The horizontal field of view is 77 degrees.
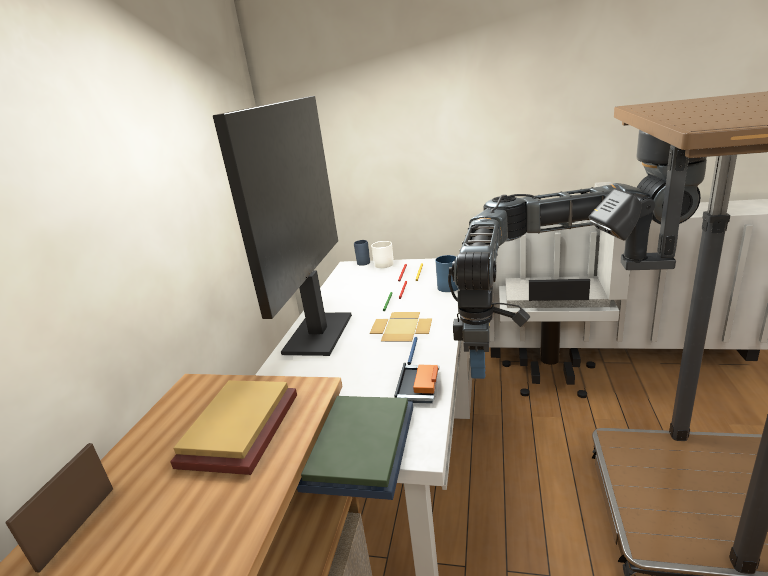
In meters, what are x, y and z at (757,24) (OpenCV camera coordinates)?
(1.501, -1.059, 1.927)

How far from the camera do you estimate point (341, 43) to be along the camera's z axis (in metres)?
2.263

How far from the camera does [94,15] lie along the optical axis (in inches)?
58.01

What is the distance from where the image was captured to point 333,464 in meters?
0.989

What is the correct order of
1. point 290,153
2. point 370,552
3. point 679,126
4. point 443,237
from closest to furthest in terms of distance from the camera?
point 679,126, point 290,153, point 370,552, point 443,237

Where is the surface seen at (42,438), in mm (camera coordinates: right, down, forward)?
(-910, 401, 1277)

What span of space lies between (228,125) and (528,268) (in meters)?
1.613

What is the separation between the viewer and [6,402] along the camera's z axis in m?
1.186

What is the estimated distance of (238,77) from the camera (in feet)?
7.560

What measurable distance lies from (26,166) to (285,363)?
85.8cm

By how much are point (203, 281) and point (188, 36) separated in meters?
0.988

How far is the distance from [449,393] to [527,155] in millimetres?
1508

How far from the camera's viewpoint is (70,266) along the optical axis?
4.502 ft

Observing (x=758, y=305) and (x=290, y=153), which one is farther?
(x=758, y=305)

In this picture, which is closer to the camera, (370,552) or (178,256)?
(370,552)

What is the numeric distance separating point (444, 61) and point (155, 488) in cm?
204.7

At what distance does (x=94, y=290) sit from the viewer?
57.18 inches

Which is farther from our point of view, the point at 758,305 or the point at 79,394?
the point at 758,305

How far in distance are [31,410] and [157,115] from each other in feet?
3.512

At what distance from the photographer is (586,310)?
6.612 ft

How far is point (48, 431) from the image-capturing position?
1295 mm

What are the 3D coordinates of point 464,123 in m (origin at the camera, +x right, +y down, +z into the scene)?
(0.387, -0.790, 2.304)

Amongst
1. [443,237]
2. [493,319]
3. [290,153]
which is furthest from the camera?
[443,237]
